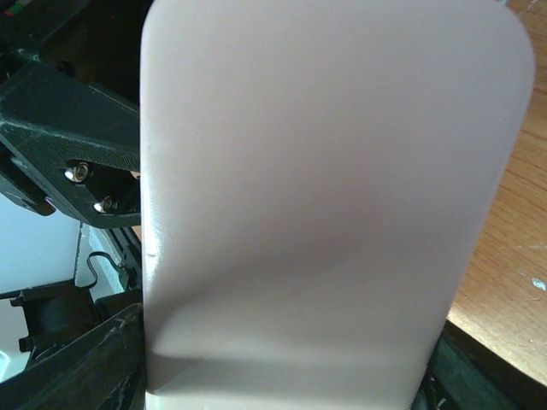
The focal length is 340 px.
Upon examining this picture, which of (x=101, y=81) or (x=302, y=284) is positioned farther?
(x=101, y=81)

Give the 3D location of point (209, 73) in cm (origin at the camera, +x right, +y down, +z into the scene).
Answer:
(-1.1, -2.3, 6.0)

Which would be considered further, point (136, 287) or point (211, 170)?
point (136, 287)

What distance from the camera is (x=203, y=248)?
7.1 centimetres

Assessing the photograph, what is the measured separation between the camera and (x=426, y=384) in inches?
3.22

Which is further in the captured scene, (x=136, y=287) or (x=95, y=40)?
(x=136, y=287)

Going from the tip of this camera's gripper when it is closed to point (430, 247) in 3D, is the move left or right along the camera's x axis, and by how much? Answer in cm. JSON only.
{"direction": "right", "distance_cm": 3.0}

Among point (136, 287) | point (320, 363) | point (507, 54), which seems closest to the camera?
point (507, 54)

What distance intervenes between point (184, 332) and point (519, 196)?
16.6cm

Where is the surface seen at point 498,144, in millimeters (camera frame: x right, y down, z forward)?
(41, -11, 61)

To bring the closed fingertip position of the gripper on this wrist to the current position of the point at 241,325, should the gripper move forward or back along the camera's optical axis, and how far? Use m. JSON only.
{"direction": "back", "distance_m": 0.020}

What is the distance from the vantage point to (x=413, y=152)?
6.2 centimetres

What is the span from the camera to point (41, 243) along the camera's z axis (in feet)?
2.065

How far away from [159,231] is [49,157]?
48mm

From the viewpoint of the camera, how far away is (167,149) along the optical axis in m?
0.065

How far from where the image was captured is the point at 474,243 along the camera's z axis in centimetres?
6.7

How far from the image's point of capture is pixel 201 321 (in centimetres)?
7.6

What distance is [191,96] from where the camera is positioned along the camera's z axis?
61 millimetres

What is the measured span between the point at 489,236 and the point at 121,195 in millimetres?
175

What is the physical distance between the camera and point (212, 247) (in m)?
0.070

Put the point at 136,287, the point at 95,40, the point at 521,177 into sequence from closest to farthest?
1. the point at 95,40
2. the point at 521,177
3. the point at 136,287

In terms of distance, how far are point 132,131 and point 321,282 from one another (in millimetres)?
62

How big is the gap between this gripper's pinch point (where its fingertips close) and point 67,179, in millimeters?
77

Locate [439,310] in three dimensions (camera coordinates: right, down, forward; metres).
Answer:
(0.036, 0.023, 0.072)

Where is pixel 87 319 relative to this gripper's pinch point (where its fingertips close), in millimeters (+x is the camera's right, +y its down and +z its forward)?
(-198, 91, 254)

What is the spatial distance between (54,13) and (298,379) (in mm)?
120
